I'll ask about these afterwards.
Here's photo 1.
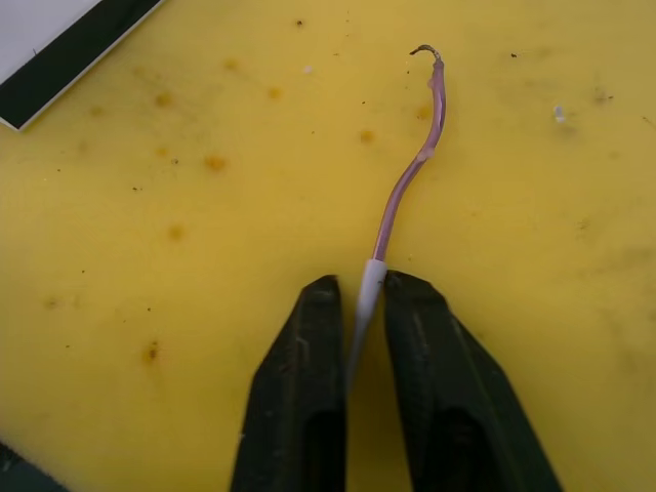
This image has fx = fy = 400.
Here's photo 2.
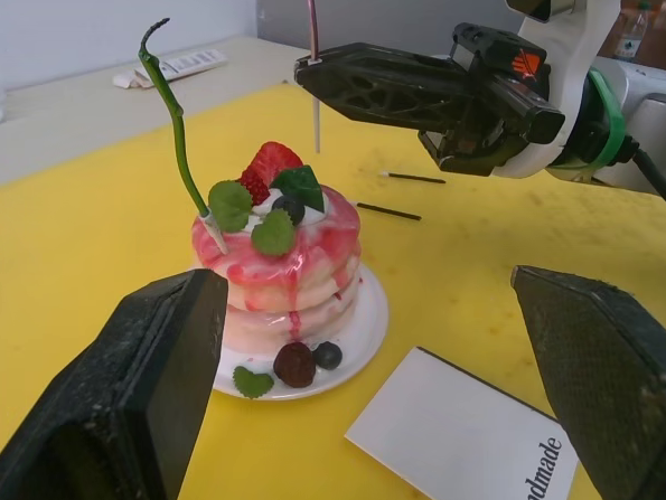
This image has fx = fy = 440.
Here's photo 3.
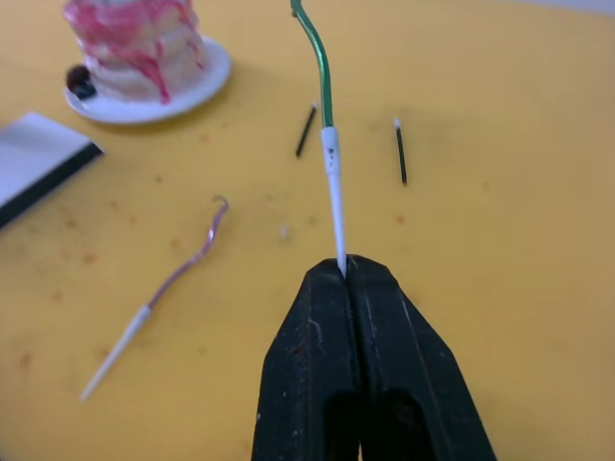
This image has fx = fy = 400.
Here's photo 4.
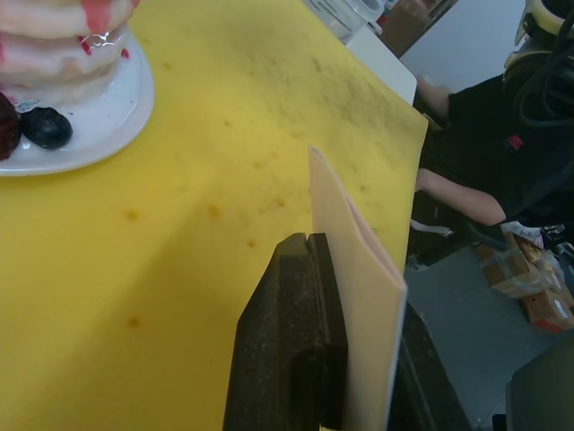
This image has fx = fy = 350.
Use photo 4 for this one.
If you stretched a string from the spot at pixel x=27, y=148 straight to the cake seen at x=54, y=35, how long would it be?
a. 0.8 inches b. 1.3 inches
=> b. 1.3 inches
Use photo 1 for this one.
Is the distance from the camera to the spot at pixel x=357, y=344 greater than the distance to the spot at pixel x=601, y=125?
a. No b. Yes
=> a. No
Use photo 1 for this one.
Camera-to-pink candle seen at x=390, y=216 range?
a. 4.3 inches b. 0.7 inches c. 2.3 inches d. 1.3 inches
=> a. 4.3 inches
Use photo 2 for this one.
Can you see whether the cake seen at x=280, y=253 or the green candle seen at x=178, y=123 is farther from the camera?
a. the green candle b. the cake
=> b. the cake
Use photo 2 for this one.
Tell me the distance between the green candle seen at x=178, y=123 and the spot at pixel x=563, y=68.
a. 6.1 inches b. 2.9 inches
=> a. 6.1 inches
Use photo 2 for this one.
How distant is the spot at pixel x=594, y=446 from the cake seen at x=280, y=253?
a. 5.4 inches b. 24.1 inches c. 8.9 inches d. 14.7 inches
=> a. 5.4 inches
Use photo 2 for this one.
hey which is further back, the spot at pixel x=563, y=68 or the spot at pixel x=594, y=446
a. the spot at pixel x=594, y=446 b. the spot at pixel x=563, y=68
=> b. the spot at pixel x=563, y=68
